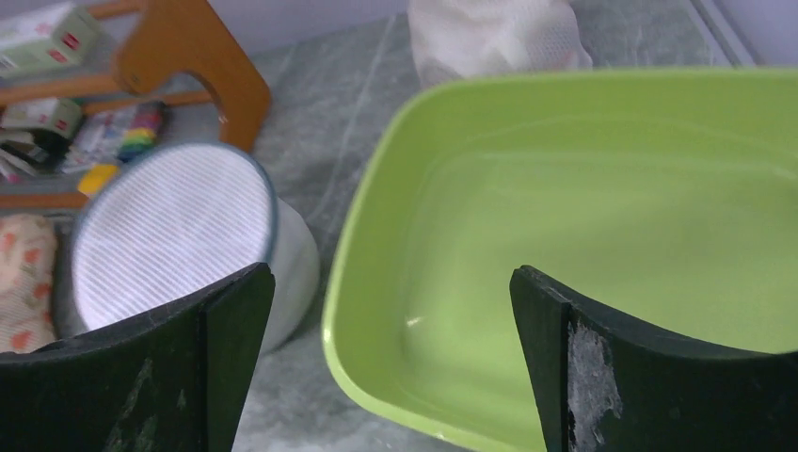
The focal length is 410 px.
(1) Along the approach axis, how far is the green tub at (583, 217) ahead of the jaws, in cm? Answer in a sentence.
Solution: The along-axis distance from the fingertips to the green tub at (583, 217) works out to 14.6 cm.
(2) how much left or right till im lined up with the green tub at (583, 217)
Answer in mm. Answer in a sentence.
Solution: The left-right offset of the green tub at (583, 217) with respect to the end effector is 156 mm to the right.
